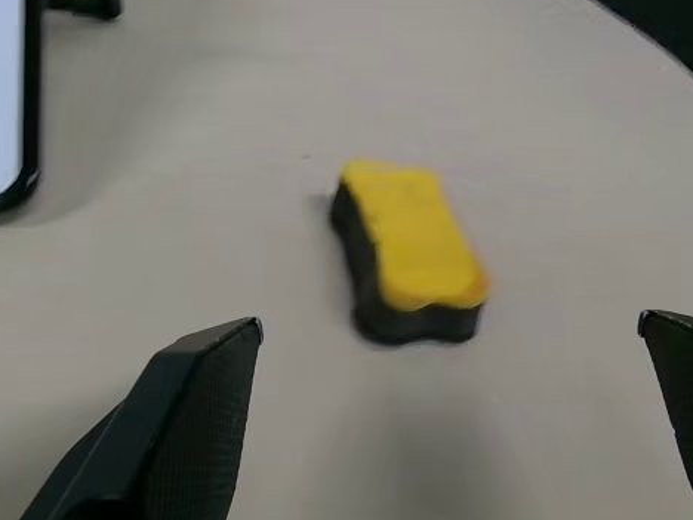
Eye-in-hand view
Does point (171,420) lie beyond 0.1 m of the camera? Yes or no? no
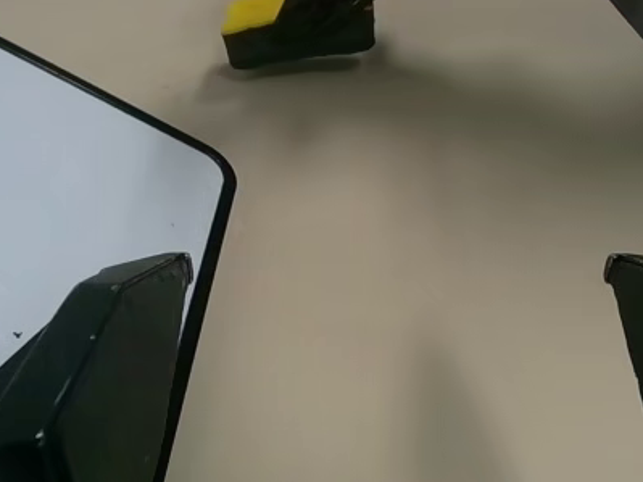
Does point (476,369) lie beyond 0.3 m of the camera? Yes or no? no
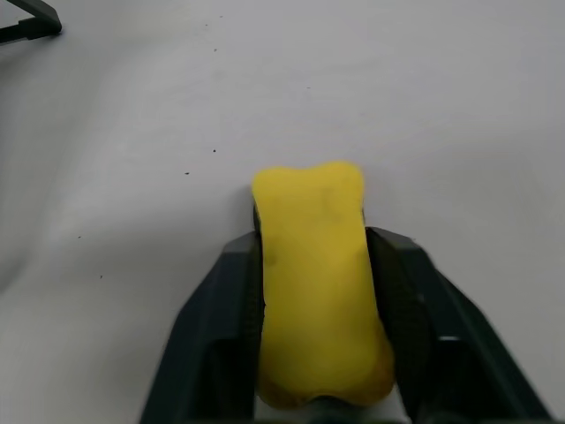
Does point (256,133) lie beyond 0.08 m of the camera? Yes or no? yes
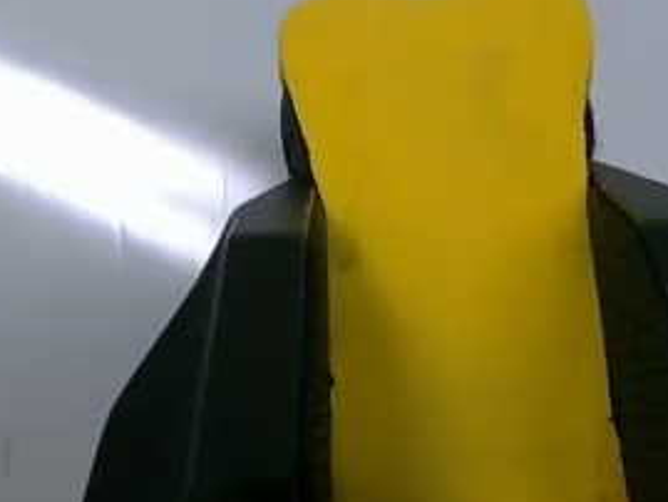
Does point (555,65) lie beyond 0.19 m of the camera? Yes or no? no
